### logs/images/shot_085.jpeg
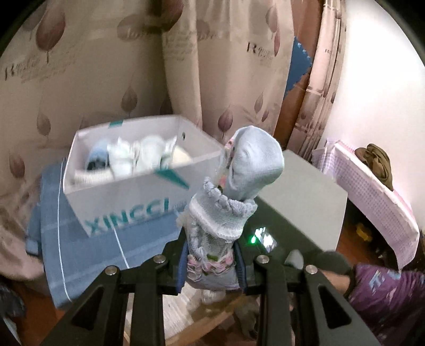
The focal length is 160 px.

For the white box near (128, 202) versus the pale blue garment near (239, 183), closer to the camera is the pale blue garment.
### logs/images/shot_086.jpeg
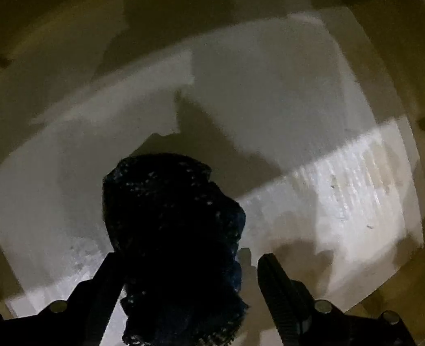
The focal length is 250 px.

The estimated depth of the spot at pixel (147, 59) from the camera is 5 inches.
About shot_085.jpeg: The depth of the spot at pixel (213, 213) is 4 inches.
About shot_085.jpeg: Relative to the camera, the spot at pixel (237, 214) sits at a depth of 3 inches.
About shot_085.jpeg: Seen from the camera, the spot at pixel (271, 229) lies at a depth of 15 inches.
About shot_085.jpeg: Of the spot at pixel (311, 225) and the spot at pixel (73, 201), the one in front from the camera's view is the spot at pixel (73, 201).
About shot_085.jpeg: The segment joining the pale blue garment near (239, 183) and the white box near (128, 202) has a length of 9 inches.
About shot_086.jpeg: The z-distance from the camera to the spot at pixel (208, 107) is 5 inches.
